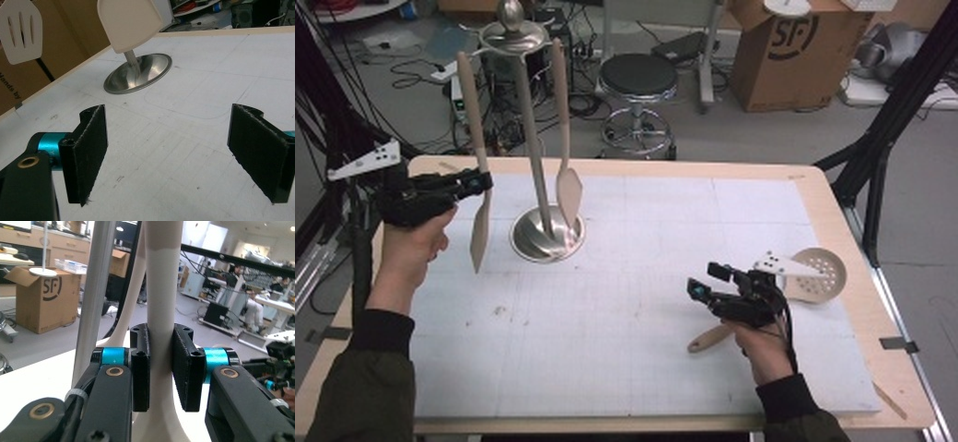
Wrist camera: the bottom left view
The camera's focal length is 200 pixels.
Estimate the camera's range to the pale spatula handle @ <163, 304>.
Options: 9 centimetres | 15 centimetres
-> 9 centimetres
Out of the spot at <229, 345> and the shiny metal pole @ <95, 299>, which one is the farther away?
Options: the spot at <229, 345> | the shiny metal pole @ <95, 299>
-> the spot at <229, 345>
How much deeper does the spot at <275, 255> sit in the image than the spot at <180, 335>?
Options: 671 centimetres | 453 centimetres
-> 453 centimetres
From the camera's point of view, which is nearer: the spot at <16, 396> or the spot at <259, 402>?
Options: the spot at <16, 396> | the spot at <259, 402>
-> the spot at <259, 402>
